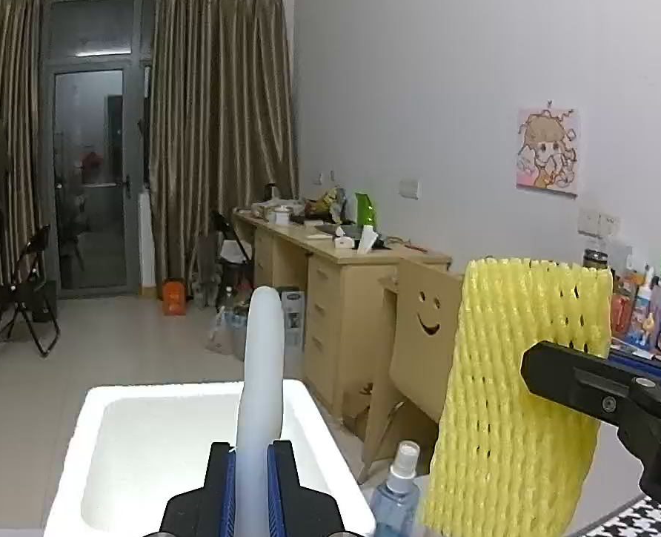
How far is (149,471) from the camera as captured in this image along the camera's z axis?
319 mm

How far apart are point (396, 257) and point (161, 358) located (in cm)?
146.5

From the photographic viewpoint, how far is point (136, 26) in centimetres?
319.3

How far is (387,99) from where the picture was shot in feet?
8.078

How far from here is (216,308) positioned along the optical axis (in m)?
3.227

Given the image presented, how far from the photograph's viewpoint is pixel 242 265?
3046mm

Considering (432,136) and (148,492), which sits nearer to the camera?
(148,492)

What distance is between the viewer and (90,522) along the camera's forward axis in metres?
0.202

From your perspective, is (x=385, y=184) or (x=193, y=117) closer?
(x=385, y=184)

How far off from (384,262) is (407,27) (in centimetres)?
133.9

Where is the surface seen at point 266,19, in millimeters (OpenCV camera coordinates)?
(-445, -2142, 3470)

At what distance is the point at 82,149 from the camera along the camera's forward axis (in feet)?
10.602

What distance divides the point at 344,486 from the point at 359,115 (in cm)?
276.9

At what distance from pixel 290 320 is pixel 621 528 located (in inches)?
89.68

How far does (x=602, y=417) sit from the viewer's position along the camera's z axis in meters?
0.119

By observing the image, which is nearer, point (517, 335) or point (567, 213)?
point (517, 335)

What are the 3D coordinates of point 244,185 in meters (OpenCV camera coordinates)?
(-0.683, -0.694, 3.678)

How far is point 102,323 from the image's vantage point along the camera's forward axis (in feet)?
9.509

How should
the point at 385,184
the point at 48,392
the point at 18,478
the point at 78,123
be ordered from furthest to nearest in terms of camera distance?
the point at 78,123 → the point at 385,184 → the point at 48,392 → the point at 18,478

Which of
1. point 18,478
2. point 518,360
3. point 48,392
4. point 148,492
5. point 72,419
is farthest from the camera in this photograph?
point 48,392

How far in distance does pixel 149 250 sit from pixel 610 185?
3295 mm

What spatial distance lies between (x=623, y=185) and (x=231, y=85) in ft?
10.037

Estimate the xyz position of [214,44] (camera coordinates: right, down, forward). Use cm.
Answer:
(-85.9, -187.6, 335.9)
